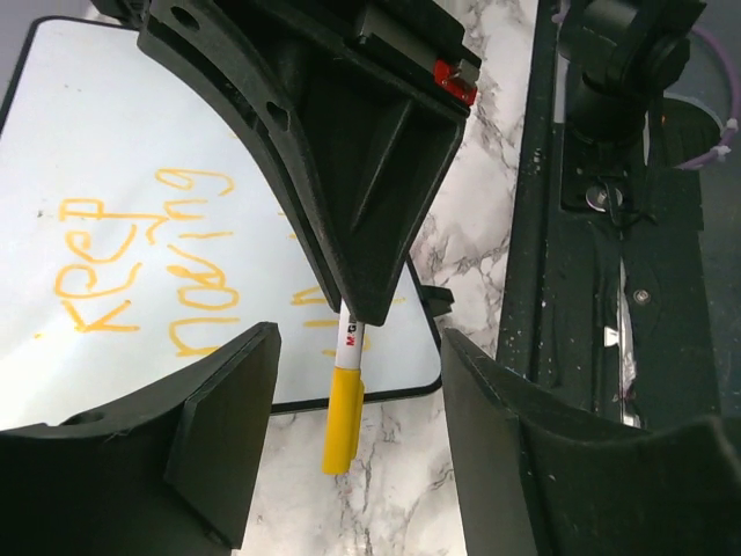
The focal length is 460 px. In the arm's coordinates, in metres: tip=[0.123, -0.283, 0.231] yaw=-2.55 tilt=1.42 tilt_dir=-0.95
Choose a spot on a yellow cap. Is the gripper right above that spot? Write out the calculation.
Yellow cap: at (345, 396)
Spot straight below the gripper: (416, 459)
Offset right in the picture ≈ -0.011 m
Offset up in the picture ≈ -0.009 m (as if seen from straight overhead; perspective puts the point's pixel above the landing spot)
Picture right, in the arm's axes = (cos(yaw), sin(yaw)) = (cos(-2.55), sin(-2.55)) = (-0.830, -0.558)
Picture up, in the arm's axes = (-sin(yaw), cos(yaw)) = (0.558, -0.830)
Move = offset right × picture right + offset up × picture up = -0.011 × (-0.830, -0.558) + (-0.009) × (0.558, -0.830) = (0.004, 0.014) m
Goal = tip + move = (0.123, -0.283) + (0.004, 0.014) = (0.127, -0.269) m
Length of the move = √(0.004² + 0.014²) = 0.015 m
Lined up (within 0.02 m)? 0.015 < 0.02, so yes
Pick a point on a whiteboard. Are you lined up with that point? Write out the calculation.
Whiteboard: at (151, 246)
Spot straight below the gripper: (416, 459)
Offset right in the picture ≈ -0.161 m
Offset up in the picture ≈ 0.119 m
Picture right, in the arm's axes = (cos(yaw), sin(yaw)) = (cos(-2.55), sin(-2.55)) = (-0.830, -0.558)
Picture up, in the arm's axes = (-sin(yaw), cos(yaw)) = (0.558, -0.830)
Move = offset right × picture right + offset up × picture up = -0.161 × (-0.830, -0.558) + 0.119 × (0.558, -0.830) = (0.200, -0.009) m
Goal = tip + move = (0.123, -0.283) + (0.200, -0.009) = (0.323, -0.292) m
Length of the move = √(0.200² + (-0.009)²) = 0.200 m
Lined up (within 0.02 m)? 0.200 ≥ 0.02, so no
